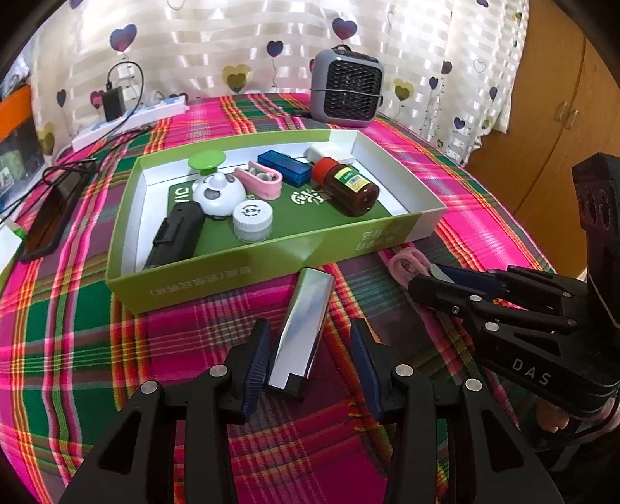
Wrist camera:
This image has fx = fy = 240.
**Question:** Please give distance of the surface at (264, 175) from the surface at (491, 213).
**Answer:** 299 mm

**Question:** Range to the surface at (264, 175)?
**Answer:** 192 mm

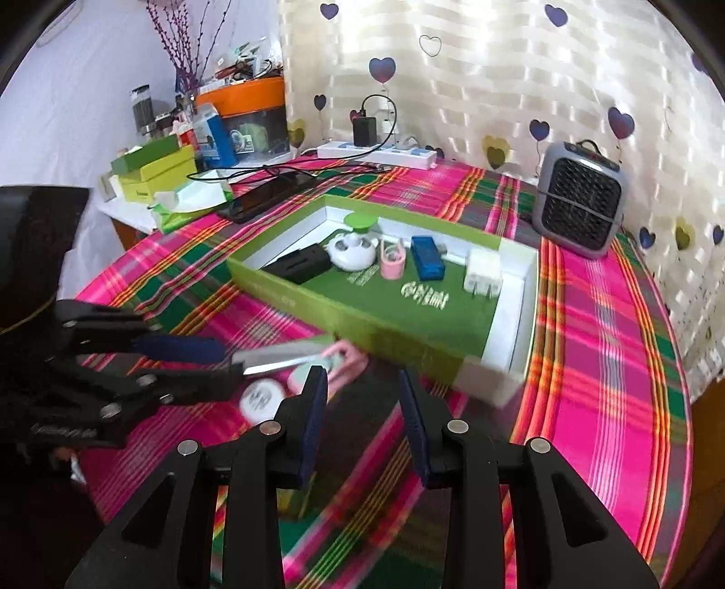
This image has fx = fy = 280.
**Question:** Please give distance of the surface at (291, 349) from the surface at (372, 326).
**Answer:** 59 mm

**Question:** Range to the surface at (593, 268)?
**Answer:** 256 mm

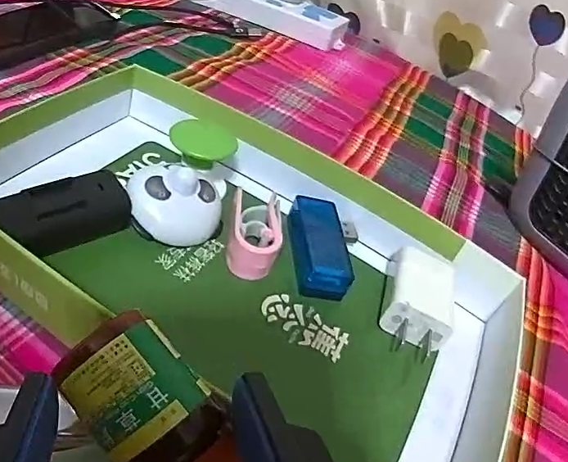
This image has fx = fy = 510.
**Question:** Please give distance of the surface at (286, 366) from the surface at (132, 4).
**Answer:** 367 mm

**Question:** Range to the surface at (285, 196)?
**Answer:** 266 mm

